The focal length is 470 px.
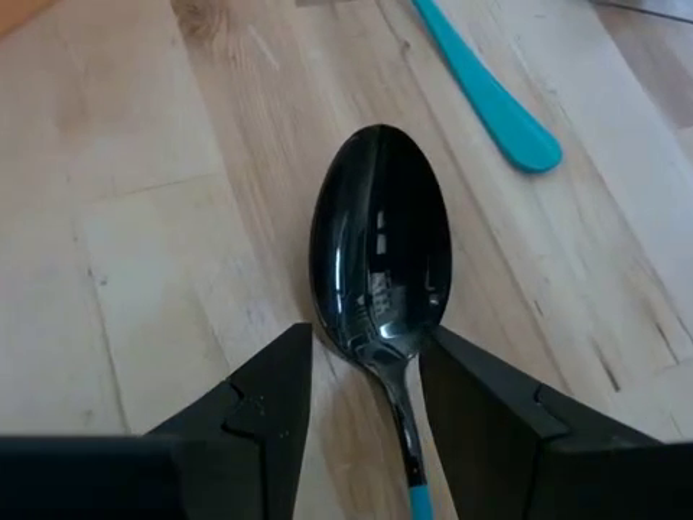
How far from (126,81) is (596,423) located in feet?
0.507

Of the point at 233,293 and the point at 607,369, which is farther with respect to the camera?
the point at 607,369

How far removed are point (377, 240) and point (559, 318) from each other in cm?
7.1

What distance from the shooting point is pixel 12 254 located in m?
0.121

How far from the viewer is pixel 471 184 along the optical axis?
0.164 m

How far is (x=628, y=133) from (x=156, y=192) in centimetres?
17.9

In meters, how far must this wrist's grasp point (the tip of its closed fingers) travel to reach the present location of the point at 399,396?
0.027

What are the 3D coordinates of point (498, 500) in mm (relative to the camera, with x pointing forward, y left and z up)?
(70, -22, -36)

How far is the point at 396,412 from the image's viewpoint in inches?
5.03

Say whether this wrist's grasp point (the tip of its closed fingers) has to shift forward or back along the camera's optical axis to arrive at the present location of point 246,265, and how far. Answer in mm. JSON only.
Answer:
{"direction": "forward", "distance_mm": 26}

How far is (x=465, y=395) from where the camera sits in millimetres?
81

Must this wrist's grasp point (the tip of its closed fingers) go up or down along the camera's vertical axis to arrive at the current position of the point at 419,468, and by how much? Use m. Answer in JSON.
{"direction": "down", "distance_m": 0.035}

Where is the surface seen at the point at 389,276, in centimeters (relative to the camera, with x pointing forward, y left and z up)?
(12.5, -1.1, -0.4)

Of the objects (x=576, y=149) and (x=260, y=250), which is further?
(x=576, y=149)

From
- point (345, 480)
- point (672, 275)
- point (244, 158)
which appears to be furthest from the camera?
point (672, 275)

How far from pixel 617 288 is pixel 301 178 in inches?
4.47

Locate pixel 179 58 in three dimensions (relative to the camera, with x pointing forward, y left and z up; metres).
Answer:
(0.154, 0.056, 0.067)

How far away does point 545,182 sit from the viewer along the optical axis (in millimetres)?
172

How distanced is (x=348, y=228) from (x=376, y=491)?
0.070 meters

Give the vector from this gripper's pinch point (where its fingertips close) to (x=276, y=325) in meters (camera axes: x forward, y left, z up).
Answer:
(0.022, 0.025, 0.001)

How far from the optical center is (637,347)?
0.158m

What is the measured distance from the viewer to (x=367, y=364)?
0.409ft

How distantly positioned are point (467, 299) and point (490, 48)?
0.348 feet

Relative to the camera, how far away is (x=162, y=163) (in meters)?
0.140

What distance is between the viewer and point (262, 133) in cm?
15.2

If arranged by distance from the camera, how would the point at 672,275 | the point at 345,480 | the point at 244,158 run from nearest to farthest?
the point at 345,480 → the point at 244,158 → the point at 672,275
